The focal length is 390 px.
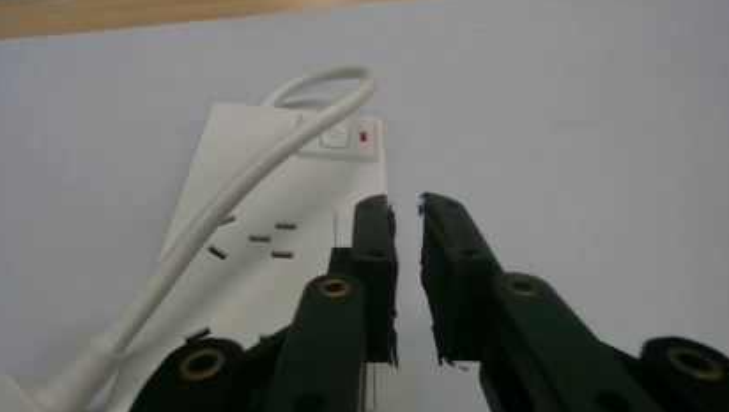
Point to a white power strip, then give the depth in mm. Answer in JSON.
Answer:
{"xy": [283, 232], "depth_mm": 149}

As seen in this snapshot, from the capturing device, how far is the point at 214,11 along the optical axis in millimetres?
315

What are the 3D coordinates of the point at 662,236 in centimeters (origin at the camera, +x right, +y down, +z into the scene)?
(16.4, 1.7, 20.8)

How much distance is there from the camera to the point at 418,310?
164mm

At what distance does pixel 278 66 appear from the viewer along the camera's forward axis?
25.4cm

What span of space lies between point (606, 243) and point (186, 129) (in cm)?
23.2

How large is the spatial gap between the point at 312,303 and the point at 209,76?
0.214 meters

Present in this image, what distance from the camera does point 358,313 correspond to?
6.6 centimetres

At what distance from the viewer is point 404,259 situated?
0.178 m

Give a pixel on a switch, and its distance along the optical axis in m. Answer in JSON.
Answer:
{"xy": [340, 137], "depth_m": 0.180}

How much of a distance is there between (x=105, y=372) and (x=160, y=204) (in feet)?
0.308

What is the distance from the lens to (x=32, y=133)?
0.636 ft

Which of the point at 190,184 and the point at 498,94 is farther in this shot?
the point at 498,94

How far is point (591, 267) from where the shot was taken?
189 mm

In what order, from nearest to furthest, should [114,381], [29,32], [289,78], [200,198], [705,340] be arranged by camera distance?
[114,381], [200,198], [705,340], [289,78], [29,32]

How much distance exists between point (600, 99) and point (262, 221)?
0.265m

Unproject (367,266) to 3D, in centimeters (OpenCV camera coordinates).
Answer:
(0.1, 1.2, 7.9)

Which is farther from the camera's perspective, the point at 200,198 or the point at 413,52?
the point at 413,52

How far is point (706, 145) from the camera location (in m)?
0.263
